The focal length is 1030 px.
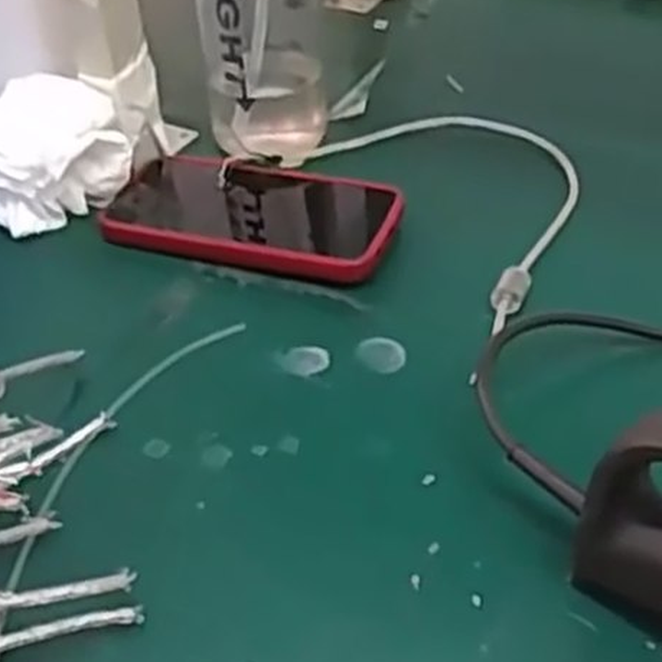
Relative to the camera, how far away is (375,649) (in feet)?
1.280

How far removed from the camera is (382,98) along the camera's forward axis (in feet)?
2.732

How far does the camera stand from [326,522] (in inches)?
17.26

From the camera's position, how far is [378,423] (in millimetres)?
481

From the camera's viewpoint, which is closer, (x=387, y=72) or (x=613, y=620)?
(x=613, y=620)

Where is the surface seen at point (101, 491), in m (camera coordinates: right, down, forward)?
(-0.099, 0.070, 0.449)

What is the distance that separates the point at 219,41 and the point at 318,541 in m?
0.319

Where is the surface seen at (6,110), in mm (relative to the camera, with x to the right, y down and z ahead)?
(-184, -125, 592)

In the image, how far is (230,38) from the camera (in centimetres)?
60.3

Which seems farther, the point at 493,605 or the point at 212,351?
the point at 212,351

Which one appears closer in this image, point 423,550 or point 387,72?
point 423,550

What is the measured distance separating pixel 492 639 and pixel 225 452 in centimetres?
15.0

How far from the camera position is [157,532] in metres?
0.434

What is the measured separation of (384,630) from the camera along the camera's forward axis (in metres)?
0.396

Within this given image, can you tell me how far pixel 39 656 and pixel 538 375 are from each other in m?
0.271

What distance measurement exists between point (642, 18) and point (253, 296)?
0.479 meters

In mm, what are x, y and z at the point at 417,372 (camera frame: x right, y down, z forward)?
(43, 21, 507)

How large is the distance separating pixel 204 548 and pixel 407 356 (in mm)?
148

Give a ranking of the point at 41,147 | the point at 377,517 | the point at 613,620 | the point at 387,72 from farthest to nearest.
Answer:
1. the point at 387,72
2. the point at 41,147
3. the point at 377,517
4. the point at 613,620

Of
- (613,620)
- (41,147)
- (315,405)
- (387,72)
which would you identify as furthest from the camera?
(387,72)

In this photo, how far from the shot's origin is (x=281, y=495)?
17.76 inches

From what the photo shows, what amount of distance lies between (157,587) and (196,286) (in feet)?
0.654

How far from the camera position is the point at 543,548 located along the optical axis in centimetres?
42.3
